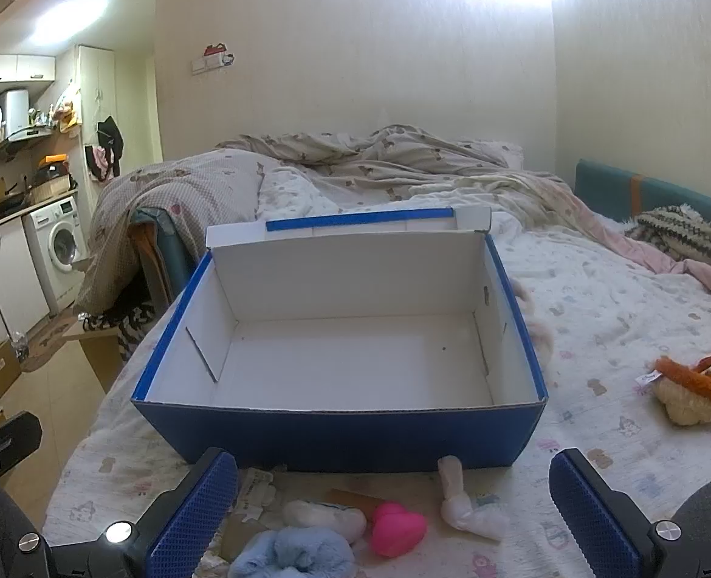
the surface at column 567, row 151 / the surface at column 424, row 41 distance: 0.921 m
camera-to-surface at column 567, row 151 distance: 1.637 m
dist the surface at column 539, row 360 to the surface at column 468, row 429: 0.198 m
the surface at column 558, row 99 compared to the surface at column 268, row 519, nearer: the surface at column 268, row 519
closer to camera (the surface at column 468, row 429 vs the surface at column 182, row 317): the surface at column 468, row 429
